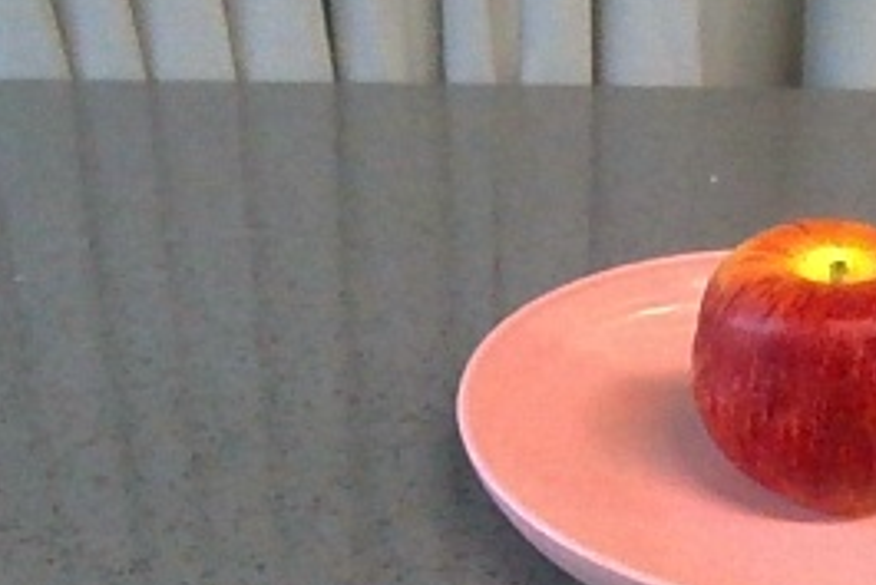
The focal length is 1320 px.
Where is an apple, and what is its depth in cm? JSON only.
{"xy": [837, 325], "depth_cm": 30.3}
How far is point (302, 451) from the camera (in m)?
0.368
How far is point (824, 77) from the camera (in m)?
0.739
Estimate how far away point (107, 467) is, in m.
0.360
